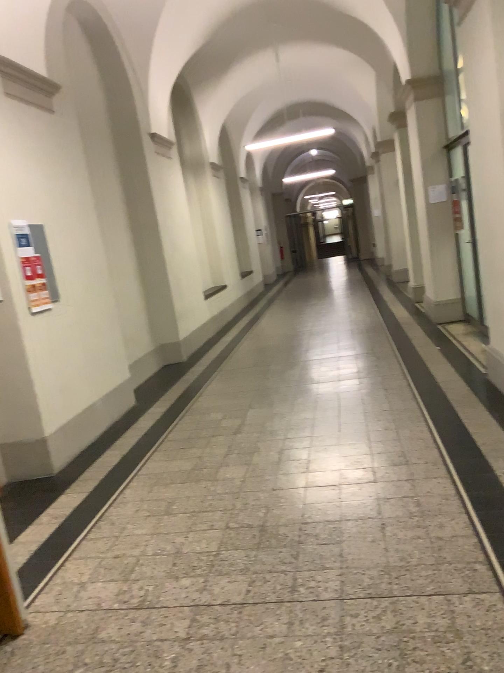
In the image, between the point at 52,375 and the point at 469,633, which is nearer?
the point at 469,633

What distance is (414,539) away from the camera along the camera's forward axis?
2.56m

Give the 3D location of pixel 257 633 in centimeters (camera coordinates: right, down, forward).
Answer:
(2, 116, 212)

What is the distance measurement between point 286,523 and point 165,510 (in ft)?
2.52

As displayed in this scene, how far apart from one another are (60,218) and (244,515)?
114 inches

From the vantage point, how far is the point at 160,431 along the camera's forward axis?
15.4 ft

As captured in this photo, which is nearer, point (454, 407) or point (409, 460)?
point (409, 460)

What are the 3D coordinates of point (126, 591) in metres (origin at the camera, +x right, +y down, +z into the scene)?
(-0.56, 1.18, 2.51)

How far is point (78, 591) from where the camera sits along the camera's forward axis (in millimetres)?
2570

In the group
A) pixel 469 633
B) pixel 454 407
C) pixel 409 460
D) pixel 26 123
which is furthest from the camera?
pixel 26 123

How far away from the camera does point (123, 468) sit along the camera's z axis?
4.01m

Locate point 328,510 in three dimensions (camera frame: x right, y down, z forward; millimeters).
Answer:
(411, 959, 2959)

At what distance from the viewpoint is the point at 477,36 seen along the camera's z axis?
3.85m

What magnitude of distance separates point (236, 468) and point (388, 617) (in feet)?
5.70

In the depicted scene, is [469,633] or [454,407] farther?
[454,407]

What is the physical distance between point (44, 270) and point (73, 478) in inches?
61.2

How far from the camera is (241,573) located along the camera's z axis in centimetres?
251

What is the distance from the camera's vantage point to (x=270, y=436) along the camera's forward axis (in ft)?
13.7

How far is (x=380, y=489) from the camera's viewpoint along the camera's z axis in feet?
10.1

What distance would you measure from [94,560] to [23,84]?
3.46m

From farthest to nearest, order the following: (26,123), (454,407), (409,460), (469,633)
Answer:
(26,123) > (454,407) > (409,460) > (469,633)

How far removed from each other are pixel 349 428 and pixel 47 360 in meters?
2.30

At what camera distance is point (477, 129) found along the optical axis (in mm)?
4211
